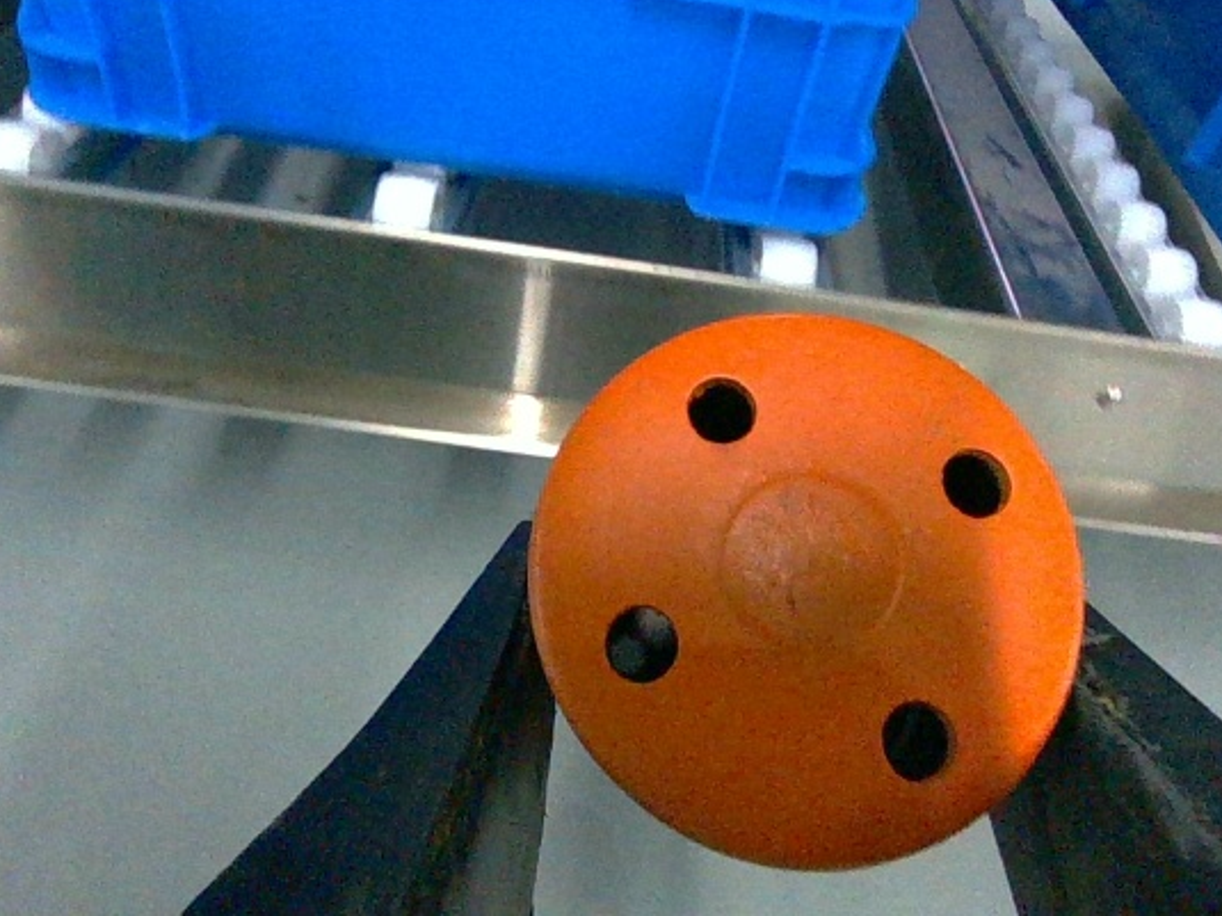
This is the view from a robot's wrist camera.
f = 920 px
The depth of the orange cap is 7.0 centimetres.
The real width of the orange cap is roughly 4.4 centimetres.
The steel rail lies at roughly 29.2 centimetres from the camera.
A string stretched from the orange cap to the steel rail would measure 26.6 centimetres.
